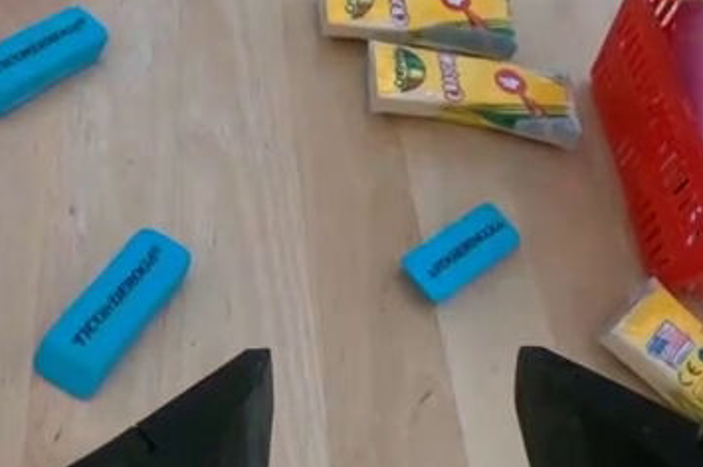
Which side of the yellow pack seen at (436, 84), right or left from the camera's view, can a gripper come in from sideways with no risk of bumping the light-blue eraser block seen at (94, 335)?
Right
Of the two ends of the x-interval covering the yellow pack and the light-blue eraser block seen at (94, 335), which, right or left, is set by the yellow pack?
Right
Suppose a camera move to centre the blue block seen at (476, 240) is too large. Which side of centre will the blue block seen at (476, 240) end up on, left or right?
Left
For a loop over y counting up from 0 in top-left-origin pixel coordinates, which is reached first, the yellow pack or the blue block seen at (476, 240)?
The yellow pack
